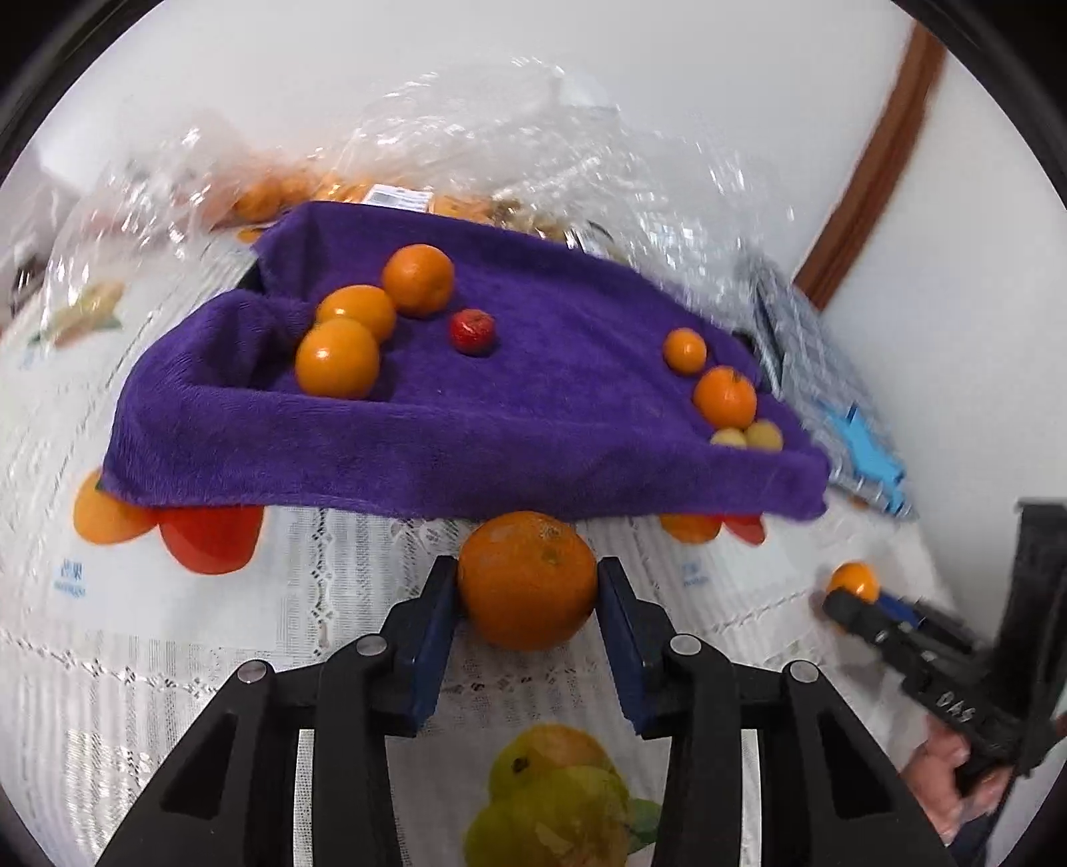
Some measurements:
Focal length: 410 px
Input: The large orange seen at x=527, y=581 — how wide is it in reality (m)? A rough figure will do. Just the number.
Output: 0.04
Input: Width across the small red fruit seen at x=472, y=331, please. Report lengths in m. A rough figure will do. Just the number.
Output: 0.02
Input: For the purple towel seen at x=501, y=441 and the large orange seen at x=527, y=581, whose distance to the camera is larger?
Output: purple towel
